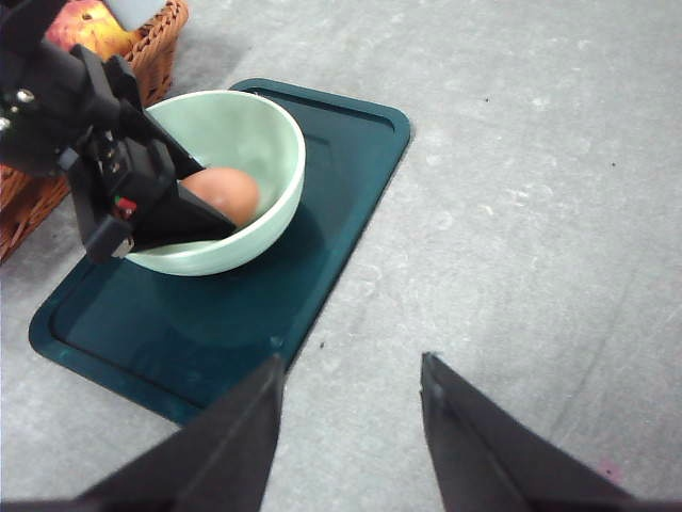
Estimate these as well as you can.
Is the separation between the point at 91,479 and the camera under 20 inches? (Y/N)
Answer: Y
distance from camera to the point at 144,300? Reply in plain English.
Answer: I'd say 12.0 inches.
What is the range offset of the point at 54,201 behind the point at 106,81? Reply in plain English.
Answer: It's 4.5 inches farther away.
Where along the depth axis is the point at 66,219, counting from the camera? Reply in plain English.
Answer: Roughly 13.8 inches from the viewpoint.
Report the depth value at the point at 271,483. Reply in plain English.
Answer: Its depth is about 9.6 inches.
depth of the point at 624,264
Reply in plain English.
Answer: The point at 624,264 sits about 11.7 inches away.
